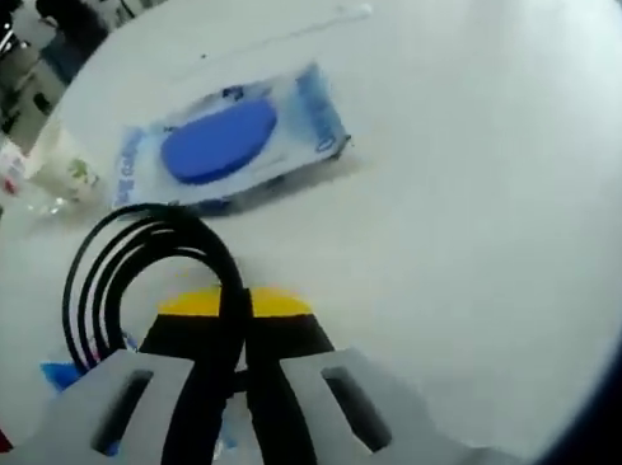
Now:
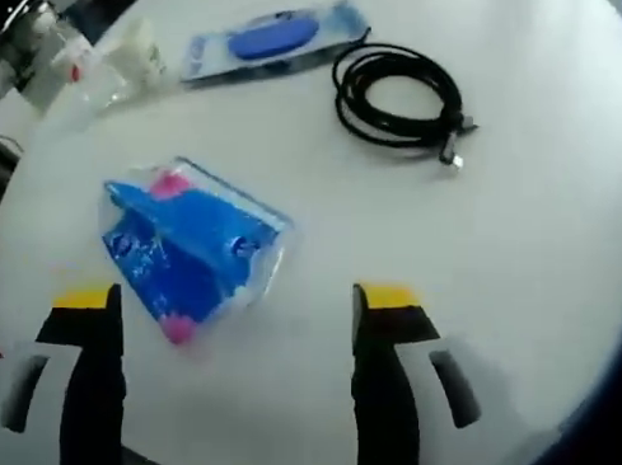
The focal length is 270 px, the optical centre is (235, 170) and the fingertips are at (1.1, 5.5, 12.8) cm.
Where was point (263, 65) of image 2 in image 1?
[198, 202]
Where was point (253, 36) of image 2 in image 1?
[192, 137]
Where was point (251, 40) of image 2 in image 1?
[188, 146]
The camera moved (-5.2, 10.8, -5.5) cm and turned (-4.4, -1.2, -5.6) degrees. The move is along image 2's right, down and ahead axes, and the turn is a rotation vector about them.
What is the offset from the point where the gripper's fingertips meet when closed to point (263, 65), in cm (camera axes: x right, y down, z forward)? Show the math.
Same point in image 1: (198, 202)
Lens distortion: small
Without the rotation = (198, 202) rotated by (4.4, 1.2, 5.6) degrees = (202, 178)
Shift in y = 178 - 65 = 113 px
Pixels from centre = 178 - 170 = 8 px
Depth = (focal length × move down - pixels from centre × move ahead) / shift = (270 × 10.8 - 8 × (-5.5)) / 113 = (2916 - (-44)) / 113 = 2960 / 113 = 26.2 cm
Right of the camera ≈ 2.9 cm
Down from the camera ≈ -10.8 cm
Offset = (right, down, depth) - fingertips = (2.9, -10.8, 26.2) - (1.1, 5.5, 12.8) = (1.8, -16.3, 13.4) cm
Would the fingertips close on that exact spot? no
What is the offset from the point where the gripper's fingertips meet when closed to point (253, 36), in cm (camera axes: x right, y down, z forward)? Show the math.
Same point in image 1: (192, 137)
Lens distortion: too large to triangulate
Depth by eye ≈ 29.1 cm
Right of the camera ≈ 2.2 cm
Down from the camera ≈ -15.9 cm
Offset = (right, down, depth) - fingertips = (2.2, -15.9, 29.1) - (1.1, 5.5, 12.8) = (1.1, -21.4, 16.3) cm
Would the fingertips close on that exact spot? no
